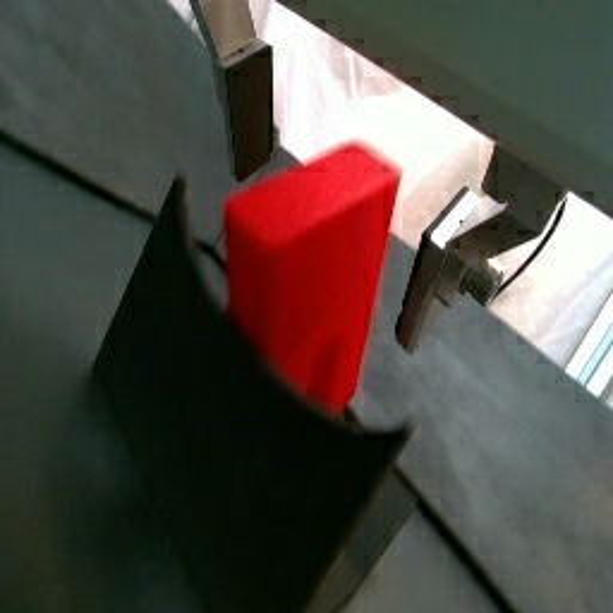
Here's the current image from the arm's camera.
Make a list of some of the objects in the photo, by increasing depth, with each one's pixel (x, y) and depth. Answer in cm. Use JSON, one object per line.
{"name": "black curved holder", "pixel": [271, 504], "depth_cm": 11.1}
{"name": "red rectangular block", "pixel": [307, 245], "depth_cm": 11.5}

